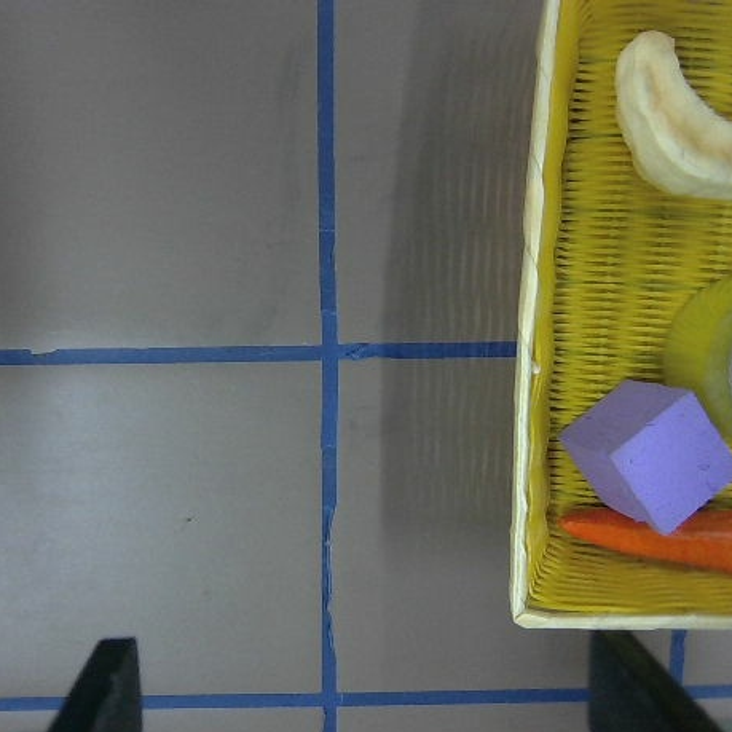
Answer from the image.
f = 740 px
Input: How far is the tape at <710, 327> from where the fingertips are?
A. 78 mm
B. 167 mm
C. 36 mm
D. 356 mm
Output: D. 356 mm
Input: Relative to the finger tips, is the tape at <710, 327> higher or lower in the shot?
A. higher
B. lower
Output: A. higher
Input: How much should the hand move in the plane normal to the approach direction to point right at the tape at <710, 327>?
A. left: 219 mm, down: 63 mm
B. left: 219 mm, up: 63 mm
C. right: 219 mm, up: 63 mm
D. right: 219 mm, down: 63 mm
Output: C. right: 219 mm, up: 63 mm
